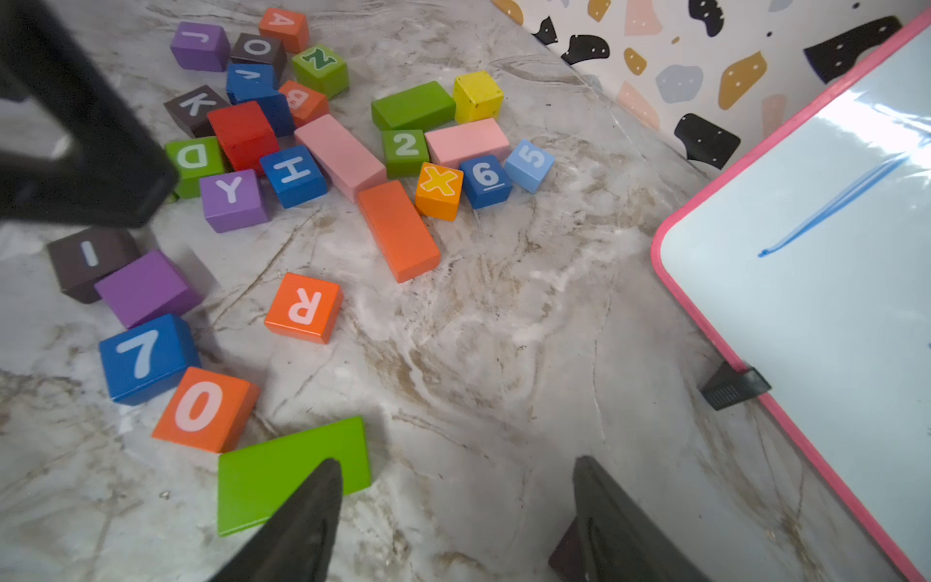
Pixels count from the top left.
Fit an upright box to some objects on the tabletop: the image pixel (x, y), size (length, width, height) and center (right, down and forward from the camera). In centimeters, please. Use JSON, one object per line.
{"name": "blue block", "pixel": [528, 166], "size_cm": [2.9, 2.9, 1.6], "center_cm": [4.8, -8.7, 25.2]}

